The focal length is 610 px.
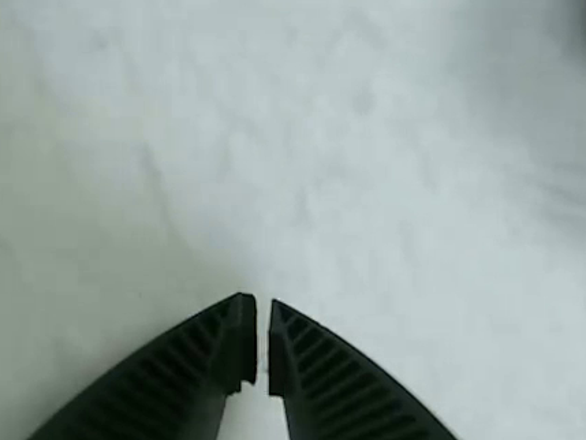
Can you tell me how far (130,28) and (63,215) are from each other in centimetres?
4.6

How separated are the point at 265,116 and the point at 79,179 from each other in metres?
0.044

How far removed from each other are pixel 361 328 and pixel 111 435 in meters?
0.065

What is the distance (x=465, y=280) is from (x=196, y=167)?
6.8 centimetres

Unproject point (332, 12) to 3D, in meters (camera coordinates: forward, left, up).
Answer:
(0.149, -0.009, 0.050)

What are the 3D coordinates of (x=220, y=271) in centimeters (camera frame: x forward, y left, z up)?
(13.8, 1.6, -1.2)

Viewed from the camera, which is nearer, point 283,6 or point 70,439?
point 70,439

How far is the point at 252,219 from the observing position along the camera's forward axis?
5.53 inches

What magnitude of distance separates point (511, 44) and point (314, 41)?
0.048 meters

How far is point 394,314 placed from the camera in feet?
0.462

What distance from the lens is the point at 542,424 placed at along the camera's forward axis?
0.462ft

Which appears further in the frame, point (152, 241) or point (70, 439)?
point (152, 241)

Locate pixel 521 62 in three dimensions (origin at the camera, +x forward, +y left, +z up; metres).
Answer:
(0.152, -0.056, 0.039)

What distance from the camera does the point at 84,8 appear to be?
143 mm

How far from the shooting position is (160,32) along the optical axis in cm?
14.4

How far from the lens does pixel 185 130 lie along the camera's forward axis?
0.465ft

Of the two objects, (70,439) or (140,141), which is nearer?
(70,439)

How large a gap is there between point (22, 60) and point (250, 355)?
0.275 ft

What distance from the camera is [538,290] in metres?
0.145

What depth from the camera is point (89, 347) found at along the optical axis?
133mm

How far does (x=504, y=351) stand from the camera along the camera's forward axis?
0.466 ft
